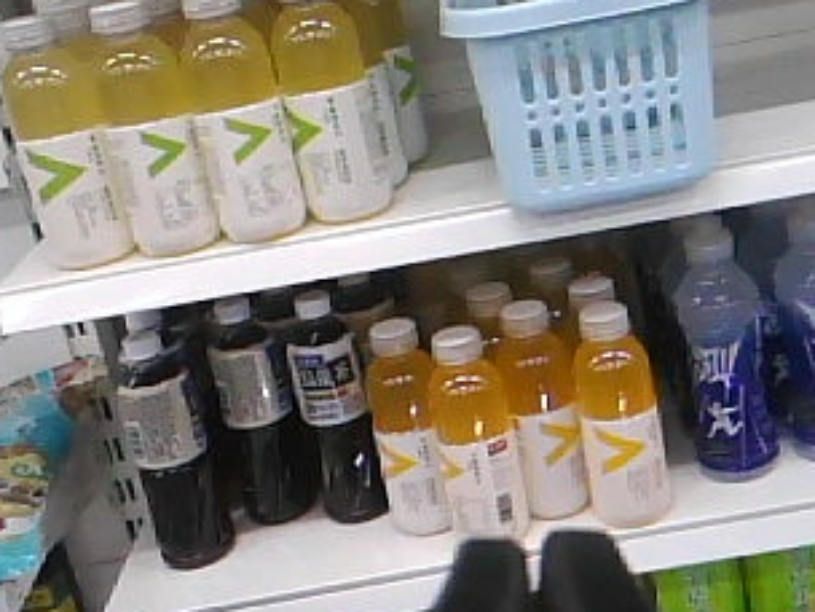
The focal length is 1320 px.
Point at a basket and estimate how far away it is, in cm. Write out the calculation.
Pixel: (577, 6)
Endpoints: (473, 74), (705, 35)
Size in pixels = √((705 − 473)² + (74 − 35)²) = 235 px
Actual size ≈ 15.9 cm
Depth = focal length × actual size / size in pixels = 1320 × 15.9 / 235 = 89.3 cm
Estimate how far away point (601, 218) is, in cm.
96.9
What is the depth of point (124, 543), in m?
1.429
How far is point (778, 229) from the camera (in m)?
1.118
